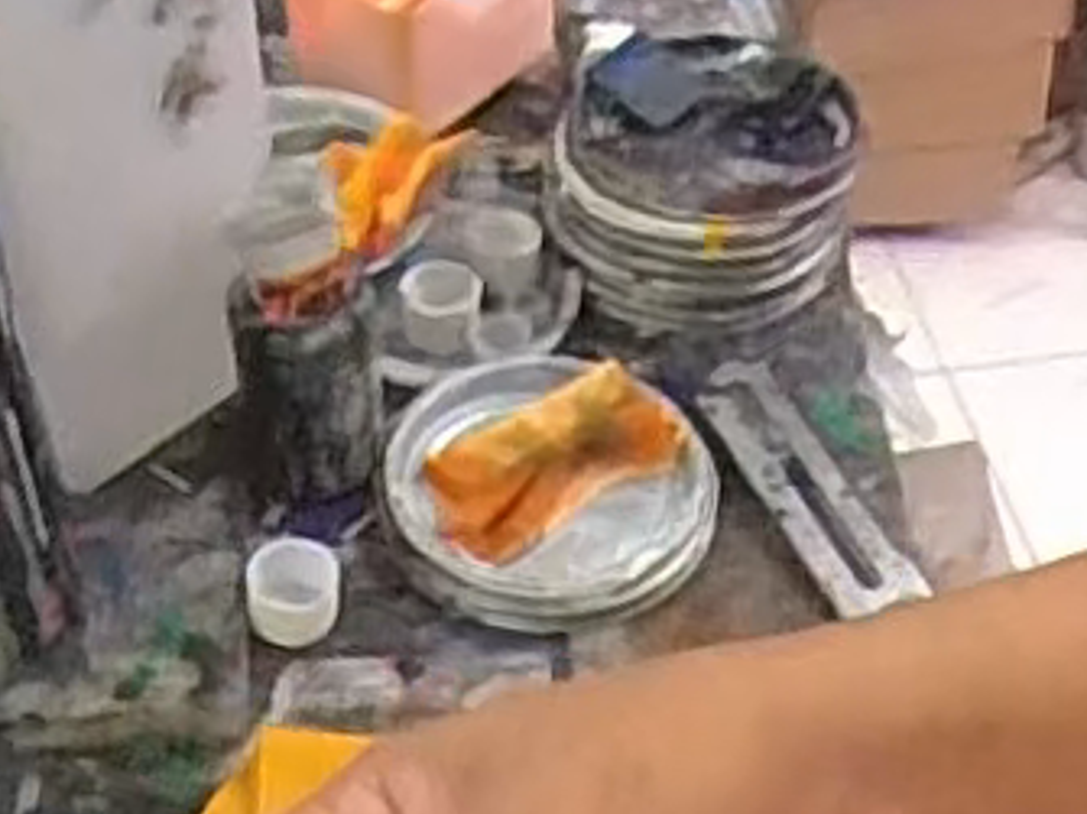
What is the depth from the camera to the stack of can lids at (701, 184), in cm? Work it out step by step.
Opposite edges: (543, 184), (853, 184)
Real span parallel to the image plane ≈ 10.8 cm
Apparent span = 853 − 543 = 310 px
Focal length ≈ 1910 px
Distance = focal length × real span ÷ apparent span = 1910 × 10.8 ÷ 310 = 66.5 cm
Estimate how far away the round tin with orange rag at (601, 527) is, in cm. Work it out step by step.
Opposite edges: (382, 494), (720, 494)
Real span parallel to the image plane ≈ 10.3 cm
Apparent span = 720 − 382 = 338 px
Distance = focal length × real span ÷ apparent span = 1910 × 10.3 ÷ 338 = 58.2 cm
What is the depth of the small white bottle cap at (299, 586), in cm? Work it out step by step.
Opposite edges: (294, 536), (294, 650)
Real span parallel to the image plane ≈ 3.3 cm
Apparent span = 650 − 536 = 114 px
Distance = focal length × real span ÷ apparent span = 1910 × 3.3 ÷ 114 = 55.3 cm
